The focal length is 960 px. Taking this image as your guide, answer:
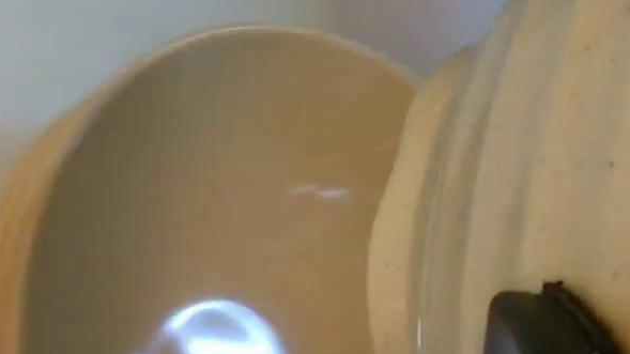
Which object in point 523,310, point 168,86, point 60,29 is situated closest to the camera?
point 523,310

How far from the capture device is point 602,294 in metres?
0.11

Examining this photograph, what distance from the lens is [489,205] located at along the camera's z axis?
133 millimetres

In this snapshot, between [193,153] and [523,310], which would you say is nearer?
[523,310]

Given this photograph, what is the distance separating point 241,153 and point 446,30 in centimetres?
15.6

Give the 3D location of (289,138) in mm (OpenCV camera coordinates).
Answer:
(-9, -13, 328)

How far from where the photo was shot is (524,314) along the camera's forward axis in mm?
108

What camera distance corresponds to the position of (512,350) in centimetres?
10.2

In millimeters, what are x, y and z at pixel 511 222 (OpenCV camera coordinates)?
(25, 6, 126)

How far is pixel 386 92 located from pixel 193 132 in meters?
0.07

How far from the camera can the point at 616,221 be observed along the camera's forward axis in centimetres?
10.8

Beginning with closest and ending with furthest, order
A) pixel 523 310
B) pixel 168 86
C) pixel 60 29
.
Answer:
1. pixel 523 310
2. pixel 168 86
3. pixel 60 29

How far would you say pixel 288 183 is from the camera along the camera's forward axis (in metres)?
0.34

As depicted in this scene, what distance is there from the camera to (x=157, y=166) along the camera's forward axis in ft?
0.98

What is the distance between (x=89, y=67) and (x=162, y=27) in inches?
1.71

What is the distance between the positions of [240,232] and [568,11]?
8.52 inches

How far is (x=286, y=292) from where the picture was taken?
1.106 ft

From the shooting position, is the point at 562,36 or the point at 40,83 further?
the point at 40,83

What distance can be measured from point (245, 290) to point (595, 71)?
22.9 cm

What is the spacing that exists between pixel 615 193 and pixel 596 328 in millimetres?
15

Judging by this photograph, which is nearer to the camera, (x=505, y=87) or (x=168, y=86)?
(x=505, y=87)

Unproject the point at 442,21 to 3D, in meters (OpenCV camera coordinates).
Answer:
(0.057, -0.071, 0.442)

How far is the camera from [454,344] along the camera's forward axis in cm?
14.0
